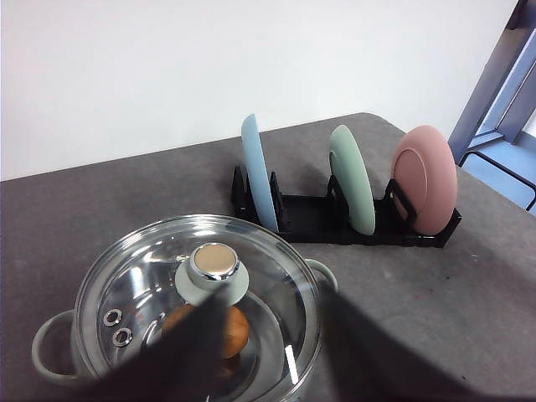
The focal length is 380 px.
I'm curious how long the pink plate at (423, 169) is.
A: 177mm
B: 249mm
A: 177mm

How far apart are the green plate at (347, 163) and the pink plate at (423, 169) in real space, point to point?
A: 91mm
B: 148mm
B: 148mm

